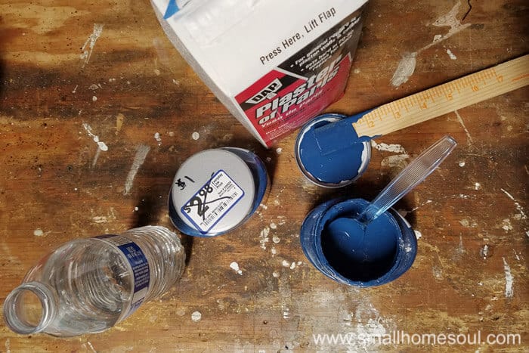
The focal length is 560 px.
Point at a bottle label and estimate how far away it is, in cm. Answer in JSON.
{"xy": [137, 270], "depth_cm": 44.1}
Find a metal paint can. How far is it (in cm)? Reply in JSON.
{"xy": [217, 191], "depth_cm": 48.7}
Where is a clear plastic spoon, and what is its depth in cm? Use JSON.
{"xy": [400, 184], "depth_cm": 48.3}
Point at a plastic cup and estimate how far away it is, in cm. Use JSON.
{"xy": [357, 247], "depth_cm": 50.1}
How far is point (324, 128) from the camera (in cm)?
53.3
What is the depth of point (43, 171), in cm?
54.3
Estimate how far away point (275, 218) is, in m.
0.533
